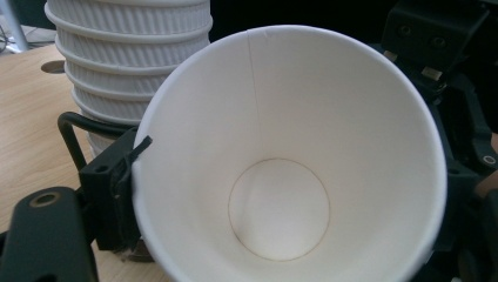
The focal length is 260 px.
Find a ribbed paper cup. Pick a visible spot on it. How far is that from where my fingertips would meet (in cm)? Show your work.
Where the fingertips would meet: pixel (271, 145), depth: about 11.2 cm
Ribbed paper cup: pixel (128, 18), depth: about 10.2 cm
Forward = object depth - fingertip depth = 10.2 - 11.2 = -1.0 cm
Right of the fingertips: about -5.9 cm
Down from the fingertips: about -5.2 cm
Distance = sqrt(forward^2 + right^2 + down^2) = sqrt((-1.0)^2 + (-5.9)^2 + (-5.2)^2) = 7.9 cm
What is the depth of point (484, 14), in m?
0.130
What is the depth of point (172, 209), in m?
0.078
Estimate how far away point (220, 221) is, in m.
0.104
